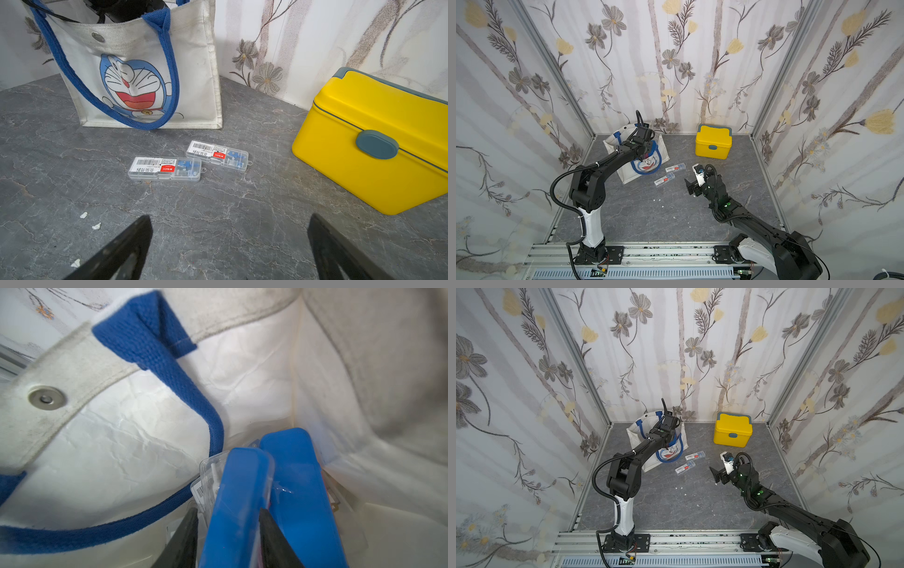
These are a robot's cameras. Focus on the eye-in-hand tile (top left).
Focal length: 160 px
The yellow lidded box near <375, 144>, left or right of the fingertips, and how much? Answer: Right: 20.9 centimeters
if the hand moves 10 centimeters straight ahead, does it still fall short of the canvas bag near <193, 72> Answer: Yes
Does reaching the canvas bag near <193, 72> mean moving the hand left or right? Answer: Left
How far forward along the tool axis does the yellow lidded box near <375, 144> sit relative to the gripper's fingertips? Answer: 13.4 centimeters
